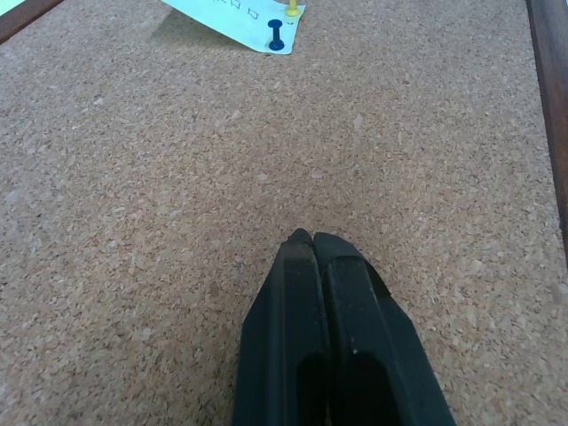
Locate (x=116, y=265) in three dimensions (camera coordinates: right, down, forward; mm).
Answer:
(-51, 15, 104)

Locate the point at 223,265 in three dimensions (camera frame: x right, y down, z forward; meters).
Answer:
(-0.018, 0.015, 0.104)

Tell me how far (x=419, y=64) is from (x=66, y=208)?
0.16 m

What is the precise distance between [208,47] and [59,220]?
109mm

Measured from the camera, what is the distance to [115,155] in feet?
0.43

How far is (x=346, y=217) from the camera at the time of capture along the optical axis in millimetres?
112

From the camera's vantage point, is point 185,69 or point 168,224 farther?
point 185,69

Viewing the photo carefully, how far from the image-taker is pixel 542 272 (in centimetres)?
10.1

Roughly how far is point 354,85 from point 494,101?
5.8 centimetres

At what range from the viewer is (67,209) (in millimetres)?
116

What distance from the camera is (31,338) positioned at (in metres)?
0.09

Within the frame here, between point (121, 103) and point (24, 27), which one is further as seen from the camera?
point (24, 27)

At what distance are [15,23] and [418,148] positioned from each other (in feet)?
0.72

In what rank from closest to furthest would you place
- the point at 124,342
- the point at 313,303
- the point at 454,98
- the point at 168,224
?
the point at 313,303 < the point at 124,342 < the point at 168,224 < the point at 454,98

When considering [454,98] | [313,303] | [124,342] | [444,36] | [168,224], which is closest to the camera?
[313,303]

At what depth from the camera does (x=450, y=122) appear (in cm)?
13.7

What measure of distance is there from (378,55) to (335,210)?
0.09 meters

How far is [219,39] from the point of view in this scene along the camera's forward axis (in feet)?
0.57

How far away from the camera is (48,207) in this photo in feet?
0.38

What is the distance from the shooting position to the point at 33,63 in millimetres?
167

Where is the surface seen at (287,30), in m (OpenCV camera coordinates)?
(0.001, -0.095, 0.179)

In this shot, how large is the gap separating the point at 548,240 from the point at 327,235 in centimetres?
7.0

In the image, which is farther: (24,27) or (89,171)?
(24,27)
